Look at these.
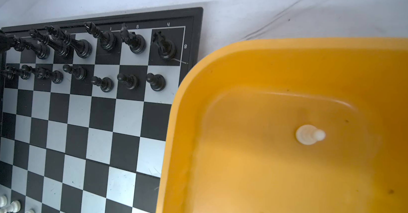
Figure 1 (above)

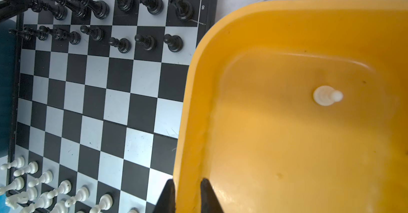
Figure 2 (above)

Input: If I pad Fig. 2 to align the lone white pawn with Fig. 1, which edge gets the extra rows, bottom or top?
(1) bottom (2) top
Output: 2
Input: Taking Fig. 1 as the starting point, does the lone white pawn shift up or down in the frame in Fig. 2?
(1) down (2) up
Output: 2
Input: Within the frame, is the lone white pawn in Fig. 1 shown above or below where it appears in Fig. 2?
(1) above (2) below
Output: 2
